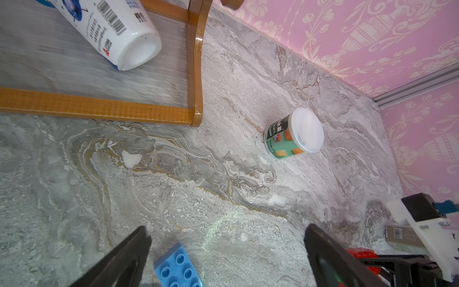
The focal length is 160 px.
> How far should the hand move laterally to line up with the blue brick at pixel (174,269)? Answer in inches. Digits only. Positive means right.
-2.1
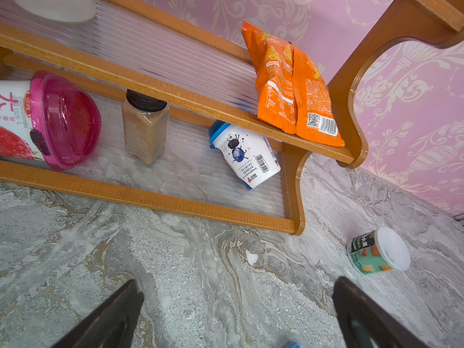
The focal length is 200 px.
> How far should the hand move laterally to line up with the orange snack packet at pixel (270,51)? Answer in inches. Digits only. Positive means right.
1.4
